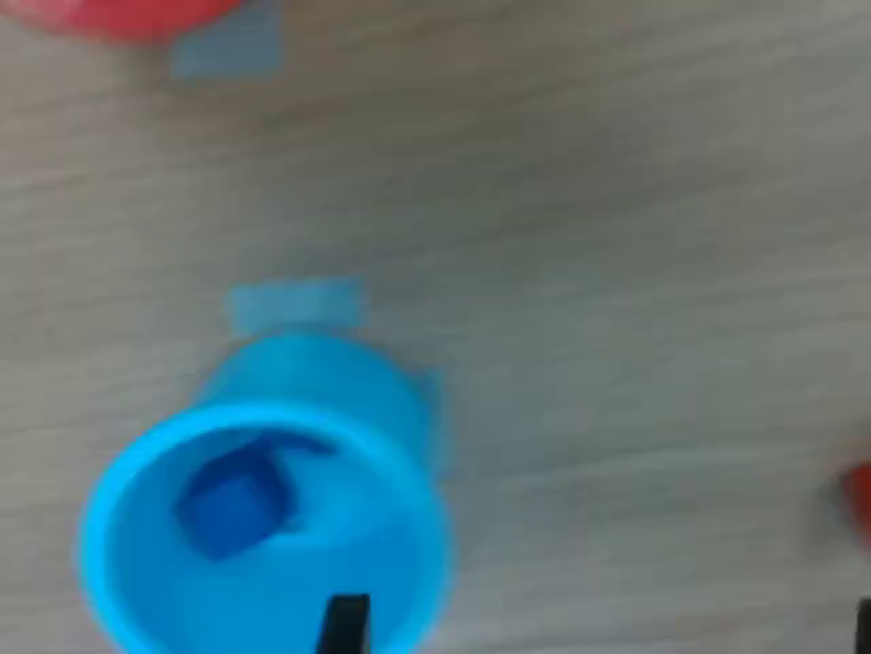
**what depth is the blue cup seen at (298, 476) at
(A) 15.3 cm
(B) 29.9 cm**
B

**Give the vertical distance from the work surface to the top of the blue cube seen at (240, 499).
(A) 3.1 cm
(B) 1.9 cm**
A

